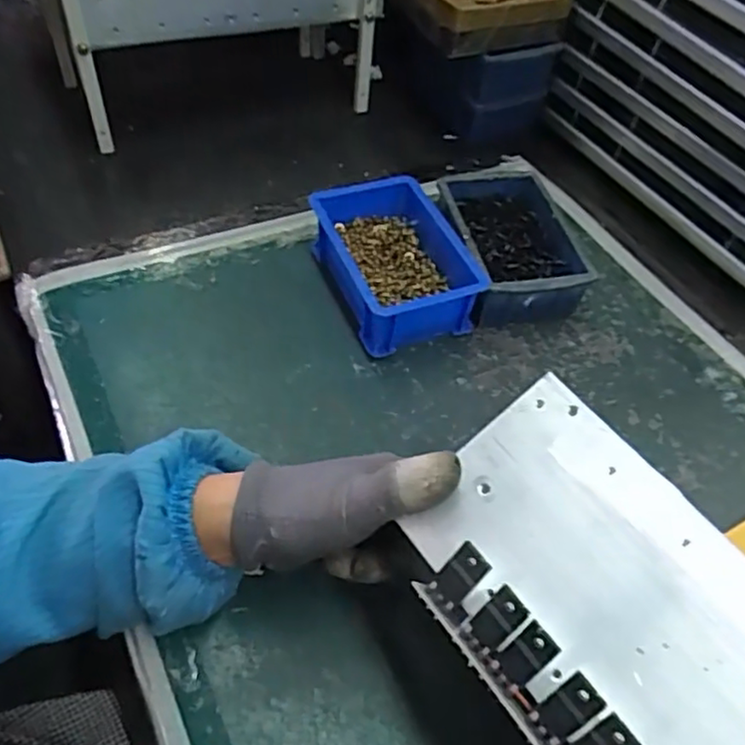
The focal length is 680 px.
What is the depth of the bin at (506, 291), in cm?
57.5
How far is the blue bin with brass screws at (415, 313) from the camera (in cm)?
54.8
